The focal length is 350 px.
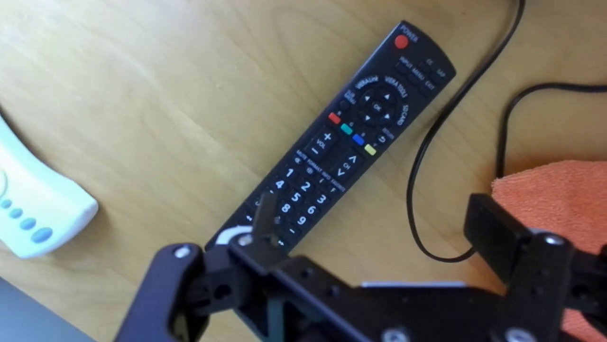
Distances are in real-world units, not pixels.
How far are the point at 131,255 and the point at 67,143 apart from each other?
0.10m

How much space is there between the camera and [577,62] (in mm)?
241

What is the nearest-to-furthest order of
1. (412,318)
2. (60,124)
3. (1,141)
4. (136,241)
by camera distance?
(412,318) < (1,141) < (60,124) < (136,241)

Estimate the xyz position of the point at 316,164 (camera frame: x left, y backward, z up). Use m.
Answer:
(-0.007, -0.230, 0.006)

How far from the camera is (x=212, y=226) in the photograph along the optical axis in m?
0.27

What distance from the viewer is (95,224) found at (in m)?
0.27

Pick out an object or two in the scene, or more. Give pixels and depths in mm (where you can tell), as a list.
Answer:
- remote controller [327,143]: 226 mm
- thin black cable [409,191]

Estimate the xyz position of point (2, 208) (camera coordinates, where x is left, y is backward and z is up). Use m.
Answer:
(0.199, -0.229, -0.024)

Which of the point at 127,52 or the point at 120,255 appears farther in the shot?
the point at 120,255

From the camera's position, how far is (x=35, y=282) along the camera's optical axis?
278 mm

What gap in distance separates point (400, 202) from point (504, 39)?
13.3 centimetres

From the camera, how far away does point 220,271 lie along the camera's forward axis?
111 mm

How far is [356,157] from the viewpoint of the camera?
22.9 centimetres

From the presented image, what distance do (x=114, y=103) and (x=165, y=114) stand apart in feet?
0.12

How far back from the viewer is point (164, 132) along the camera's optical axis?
248 mm

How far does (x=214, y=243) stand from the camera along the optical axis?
0.26 metres

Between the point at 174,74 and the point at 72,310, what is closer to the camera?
the point at 174,74

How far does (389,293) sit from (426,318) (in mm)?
11
